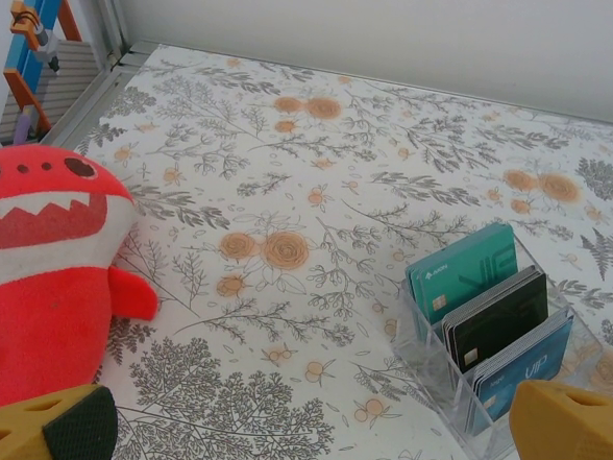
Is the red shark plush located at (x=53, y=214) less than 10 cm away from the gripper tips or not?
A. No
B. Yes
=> A
